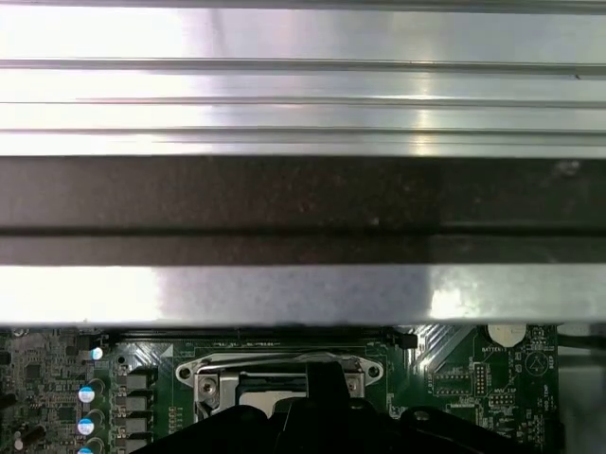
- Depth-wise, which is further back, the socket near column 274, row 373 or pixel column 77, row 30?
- Pixel column 77, row 30
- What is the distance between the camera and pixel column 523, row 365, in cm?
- 19.1 centimetres
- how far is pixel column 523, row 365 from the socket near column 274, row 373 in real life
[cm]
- 12.8 centimetres
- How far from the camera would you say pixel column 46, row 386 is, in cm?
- 18.3 centimetres
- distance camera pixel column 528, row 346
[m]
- 0.191 metres
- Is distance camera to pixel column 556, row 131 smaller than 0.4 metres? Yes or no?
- Yes
